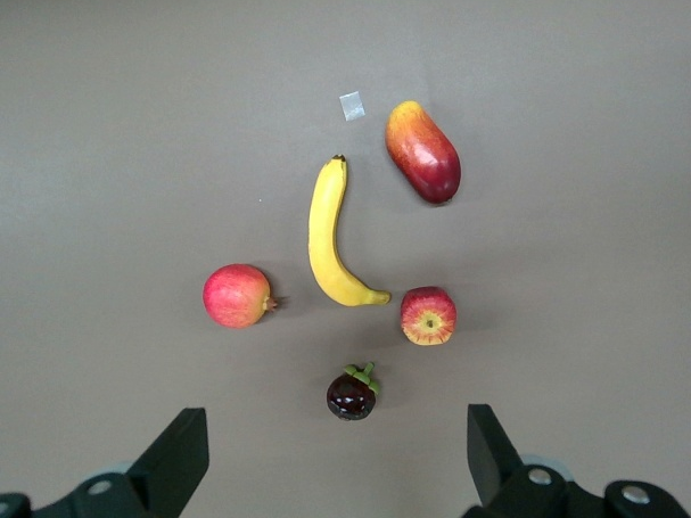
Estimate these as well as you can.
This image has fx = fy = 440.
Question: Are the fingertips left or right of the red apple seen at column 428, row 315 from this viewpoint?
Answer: left

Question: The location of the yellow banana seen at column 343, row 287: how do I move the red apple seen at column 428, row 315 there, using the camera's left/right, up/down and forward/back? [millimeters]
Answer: 99 mm left; 30 mm up; 30 mm forward

